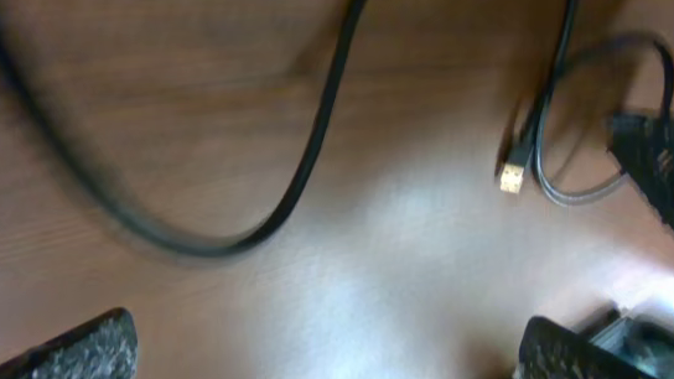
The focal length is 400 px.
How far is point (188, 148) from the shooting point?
154 mm

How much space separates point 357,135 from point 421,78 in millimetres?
45

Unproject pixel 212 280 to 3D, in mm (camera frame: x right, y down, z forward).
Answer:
(-57, 41, 182)

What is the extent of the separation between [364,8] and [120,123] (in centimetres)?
10.7

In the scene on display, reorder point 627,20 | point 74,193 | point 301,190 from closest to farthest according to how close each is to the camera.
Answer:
point 74,193 → point 301,190 → point 627,20

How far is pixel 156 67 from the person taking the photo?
5.43 inches

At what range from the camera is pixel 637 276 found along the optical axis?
21.29 inches

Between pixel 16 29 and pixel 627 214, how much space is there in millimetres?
517

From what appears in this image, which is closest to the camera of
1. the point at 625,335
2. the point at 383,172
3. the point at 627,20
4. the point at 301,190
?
the point at 301,190

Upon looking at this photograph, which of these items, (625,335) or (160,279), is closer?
(160,279)

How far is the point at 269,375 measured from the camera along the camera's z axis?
0.227m

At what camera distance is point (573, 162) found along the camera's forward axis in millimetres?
319

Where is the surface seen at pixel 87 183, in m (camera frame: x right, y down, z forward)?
(-0.088, -0.002, 0.140)

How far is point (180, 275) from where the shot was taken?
17.3 cm

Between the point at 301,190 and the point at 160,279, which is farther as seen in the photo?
the point at 301,190

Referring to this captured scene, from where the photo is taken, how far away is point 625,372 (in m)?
0.068

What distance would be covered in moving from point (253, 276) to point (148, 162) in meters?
0.075

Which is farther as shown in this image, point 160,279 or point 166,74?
point 160,279

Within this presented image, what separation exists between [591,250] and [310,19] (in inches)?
15.59

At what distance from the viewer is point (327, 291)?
0.738 feet

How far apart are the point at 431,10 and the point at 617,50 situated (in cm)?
18.8

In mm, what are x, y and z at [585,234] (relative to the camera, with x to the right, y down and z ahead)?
(241, 44, 388)

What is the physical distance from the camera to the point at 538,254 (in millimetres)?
350
